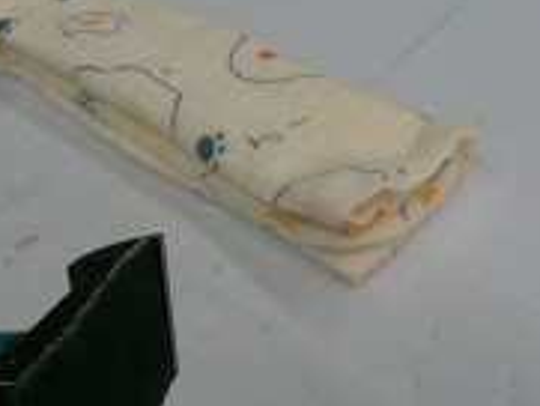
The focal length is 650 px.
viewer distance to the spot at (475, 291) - 8 in
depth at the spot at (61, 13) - 14 in
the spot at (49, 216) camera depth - 11 in
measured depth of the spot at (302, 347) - 8 in
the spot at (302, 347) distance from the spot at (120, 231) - 4 in
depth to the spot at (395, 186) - 8 in
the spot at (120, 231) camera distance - 10 in
